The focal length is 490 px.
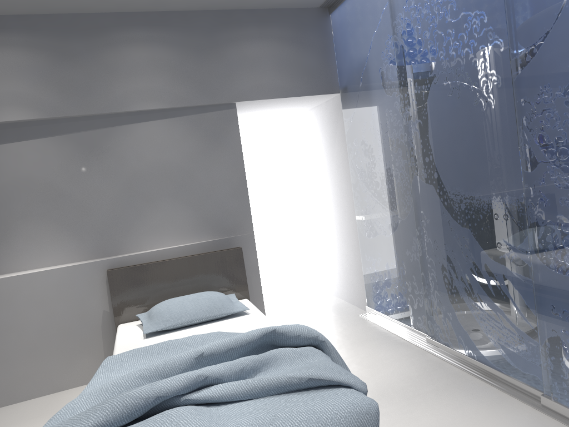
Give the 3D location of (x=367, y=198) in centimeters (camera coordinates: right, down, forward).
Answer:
(70, -13, 413)

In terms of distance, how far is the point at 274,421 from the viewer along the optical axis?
1.80 m

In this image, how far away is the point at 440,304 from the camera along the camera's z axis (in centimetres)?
328

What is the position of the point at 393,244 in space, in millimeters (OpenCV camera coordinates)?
(844, 240, 3831)

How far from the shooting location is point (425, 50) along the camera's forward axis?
9.87ft

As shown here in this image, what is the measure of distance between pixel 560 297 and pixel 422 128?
135 cm

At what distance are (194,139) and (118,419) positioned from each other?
2.59 m

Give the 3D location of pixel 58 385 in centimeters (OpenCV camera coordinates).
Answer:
(-166, 126, 360)

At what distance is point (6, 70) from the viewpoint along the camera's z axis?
11.6 feet

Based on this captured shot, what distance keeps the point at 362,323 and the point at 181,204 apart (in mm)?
1824

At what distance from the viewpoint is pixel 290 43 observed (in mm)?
4208

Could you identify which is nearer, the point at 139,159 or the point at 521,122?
the point at 521,122

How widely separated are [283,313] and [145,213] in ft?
5.76

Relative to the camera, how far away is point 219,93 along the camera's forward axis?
13.2 ft

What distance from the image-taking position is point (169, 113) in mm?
3956

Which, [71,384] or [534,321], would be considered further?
[71,384]

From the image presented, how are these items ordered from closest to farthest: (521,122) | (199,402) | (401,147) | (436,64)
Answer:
(199,402) → (521,122) → (436,64) → (401,147)

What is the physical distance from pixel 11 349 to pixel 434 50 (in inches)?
136

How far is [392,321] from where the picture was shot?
404 cm

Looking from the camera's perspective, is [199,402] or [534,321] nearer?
[199,402]

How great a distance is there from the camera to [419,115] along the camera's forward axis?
3.18 m

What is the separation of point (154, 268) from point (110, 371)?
50.6 inches

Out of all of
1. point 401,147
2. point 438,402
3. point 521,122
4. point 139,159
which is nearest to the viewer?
point 521,122
